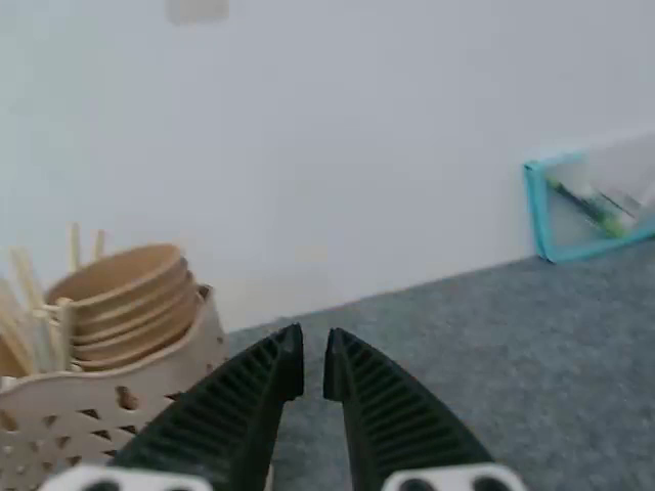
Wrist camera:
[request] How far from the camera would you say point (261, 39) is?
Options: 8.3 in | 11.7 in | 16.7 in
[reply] 16.7 in
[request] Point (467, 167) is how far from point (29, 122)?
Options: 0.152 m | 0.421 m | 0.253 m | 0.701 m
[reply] 0.421 m
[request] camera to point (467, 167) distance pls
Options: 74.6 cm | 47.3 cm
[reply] 47.3 cm
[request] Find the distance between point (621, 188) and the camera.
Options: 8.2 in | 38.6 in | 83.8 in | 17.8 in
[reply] 17.8 in
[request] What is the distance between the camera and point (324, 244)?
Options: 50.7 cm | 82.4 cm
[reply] 50.7 cm
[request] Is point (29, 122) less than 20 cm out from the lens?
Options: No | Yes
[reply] No
